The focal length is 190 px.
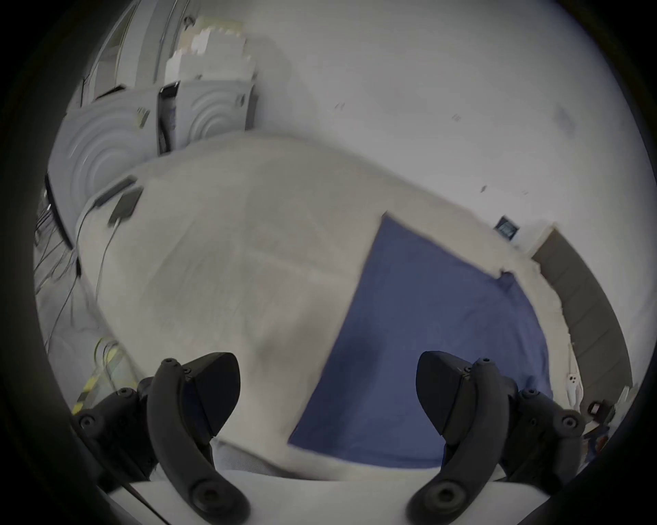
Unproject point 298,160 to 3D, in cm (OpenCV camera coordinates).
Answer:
(-12.1, -40.9, 69.3)

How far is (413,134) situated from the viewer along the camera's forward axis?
33.70 inches

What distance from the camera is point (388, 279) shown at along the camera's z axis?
36.3cm

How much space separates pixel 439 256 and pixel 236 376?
1.751 ft

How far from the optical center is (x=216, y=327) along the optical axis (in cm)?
21.8

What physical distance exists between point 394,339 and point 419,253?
26.0 cm

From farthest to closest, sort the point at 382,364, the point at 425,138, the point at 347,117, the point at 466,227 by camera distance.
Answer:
1. the point at 347,117
2. the point at 425,138
3. the point at 466,227
4. the point at 382,364

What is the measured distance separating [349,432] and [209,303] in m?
0.251

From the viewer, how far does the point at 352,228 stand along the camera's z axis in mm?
447

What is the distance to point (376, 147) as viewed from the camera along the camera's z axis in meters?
0.980

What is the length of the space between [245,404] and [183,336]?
0.117m

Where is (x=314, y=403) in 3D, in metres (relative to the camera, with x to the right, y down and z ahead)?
(-0.018, 0.166, 0.191)

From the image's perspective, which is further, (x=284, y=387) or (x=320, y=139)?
(x=320, y=139)

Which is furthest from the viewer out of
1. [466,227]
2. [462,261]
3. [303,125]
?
[303,125]

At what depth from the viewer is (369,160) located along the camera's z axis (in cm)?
104.2

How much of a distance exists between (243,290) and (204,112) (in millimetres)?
1073

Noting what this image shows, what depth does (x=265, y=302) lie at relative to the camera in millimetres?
265

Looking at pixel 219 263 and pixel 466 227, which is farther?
pixel 466 227

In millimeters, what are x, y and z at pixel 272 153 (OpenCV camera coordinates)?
(-231, -444, 683)

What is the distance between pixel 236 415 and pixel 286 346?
110 mm

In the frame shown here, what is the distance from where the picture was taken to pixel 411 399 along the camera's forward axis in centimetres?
21.5

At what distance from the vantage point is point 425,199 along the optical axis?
2.693ft

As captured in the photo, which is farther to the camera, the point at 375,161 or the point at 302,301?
the point at 375,161
